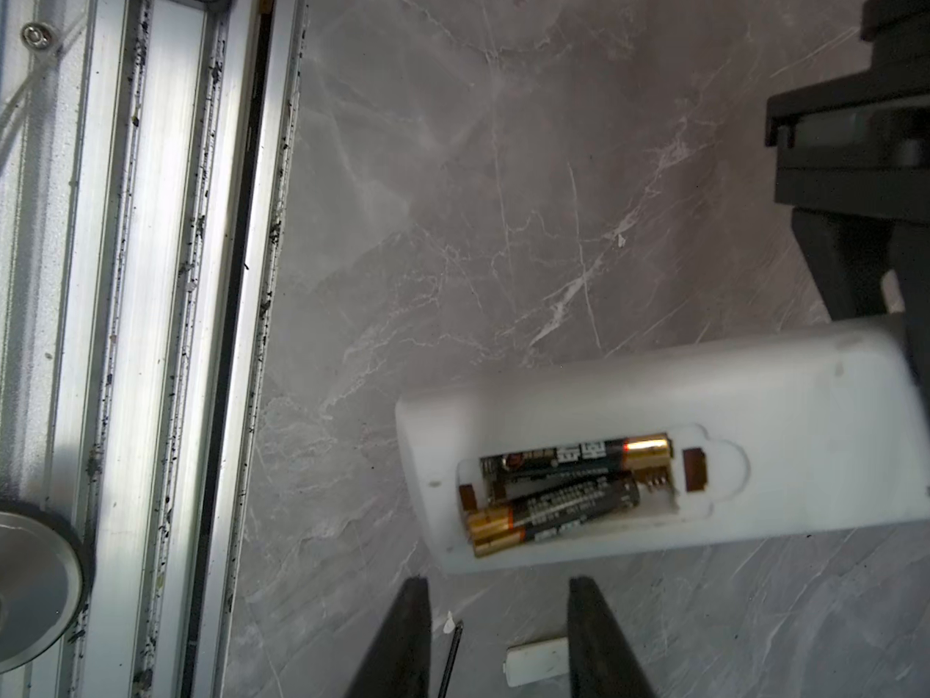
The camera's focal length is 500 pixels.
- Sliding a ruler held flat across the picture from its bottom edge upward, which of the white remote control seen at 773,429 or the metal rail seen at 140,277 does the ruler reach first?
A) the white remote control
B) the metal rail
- A
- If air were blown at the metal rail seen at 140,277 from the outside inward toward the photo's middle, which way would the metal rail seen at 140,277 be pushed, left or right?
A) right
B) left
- A
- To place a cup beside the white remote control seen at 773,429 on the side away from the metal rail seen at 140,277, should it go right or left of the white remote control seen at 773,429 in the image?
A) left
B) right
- B
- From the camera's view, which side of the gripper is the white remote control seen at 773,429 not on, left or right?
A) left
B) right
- A
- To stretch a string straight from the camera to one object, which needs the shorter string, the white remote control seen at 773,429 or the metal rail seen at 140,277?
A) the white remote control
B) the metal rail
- A
